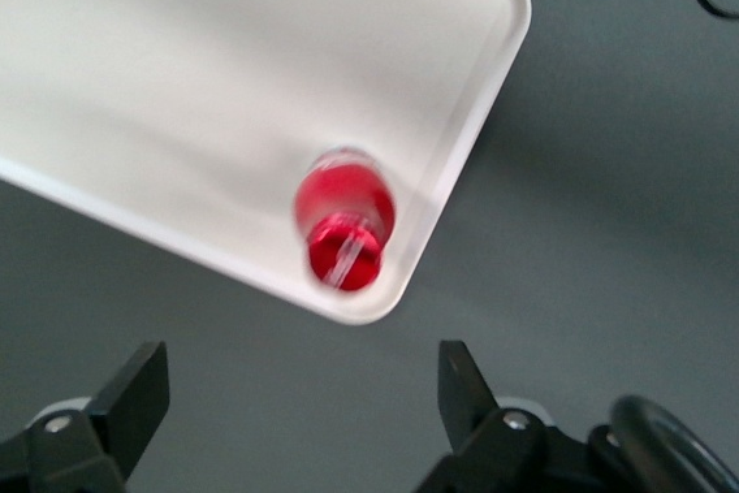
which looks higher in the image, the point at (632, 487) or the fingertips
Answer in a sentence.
In the image, the fingertips appear higher than the point at (632, 487).
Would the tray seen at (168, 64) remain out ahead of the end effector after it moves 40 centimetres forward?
No.
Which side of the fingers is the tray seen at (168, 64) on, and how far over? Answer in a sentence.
The lateral move that lines the hand up with the tray seen at (168, 64) is 100 millimetres left.
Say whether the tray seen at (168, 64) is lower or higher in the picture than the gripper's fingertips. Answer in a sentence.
In the picture, the tray seen at (168, 64) appears higher than the gripper's fingertips.
